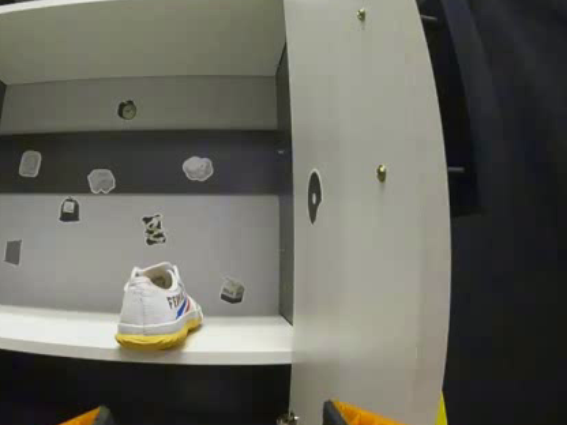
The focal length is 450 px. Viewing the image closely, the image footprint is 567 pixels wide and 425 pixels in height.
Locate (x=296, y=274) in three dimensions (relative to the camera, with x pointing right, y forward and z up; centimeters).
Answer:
(1.3, 39.9, -6.5)

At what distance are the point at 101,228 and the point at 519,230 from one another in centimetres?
87.8

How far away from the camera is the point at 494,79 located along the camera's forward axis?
3.209 ft

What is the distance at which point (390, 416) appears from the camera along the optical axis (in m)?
0.172

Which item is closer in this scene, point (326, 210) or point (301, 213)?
point (326, 210)

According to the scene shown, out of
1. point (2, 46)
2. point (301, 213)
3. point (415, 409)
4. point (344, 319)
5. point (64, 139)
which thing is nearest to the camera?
point (415, 409)

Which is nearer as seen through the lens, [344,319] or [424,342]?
[424,342]

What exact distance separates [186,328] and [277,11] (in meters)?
0.444

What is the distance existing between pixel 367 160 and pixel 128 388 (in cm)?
62.2

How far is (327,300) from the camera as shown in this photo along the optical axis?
0.295 m

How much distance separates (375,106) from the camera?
0.208 m

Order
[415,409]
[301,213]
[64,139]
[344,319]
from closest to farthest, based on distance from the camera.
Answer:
1. [415,409]
2. [344,319]
3. [301,213]
4. [64,139]

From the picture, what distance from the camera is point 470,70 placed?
0.972m

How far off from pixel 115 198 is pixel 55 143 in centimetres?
16.0

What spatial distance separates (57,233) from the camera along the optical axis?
0.658 metres

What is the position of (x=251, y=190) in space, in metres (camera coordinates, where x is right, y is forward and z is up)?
(-0.052, 0.713, 0.042)

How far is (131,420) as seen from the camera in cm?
57.1

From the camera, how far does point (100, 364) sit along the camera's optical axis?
2.084 feet

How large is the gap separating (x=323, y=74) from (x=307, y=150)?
8.0 centimetres

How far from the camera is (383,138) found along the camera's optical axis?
0.200 meters

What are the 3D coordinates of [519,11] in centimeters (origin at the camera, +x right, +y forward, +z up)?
(63.5, 89.1, 56.7)

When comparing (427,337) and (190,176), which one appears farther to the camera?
(190,176)

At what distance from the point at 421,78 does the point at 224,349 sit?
353 millimetres
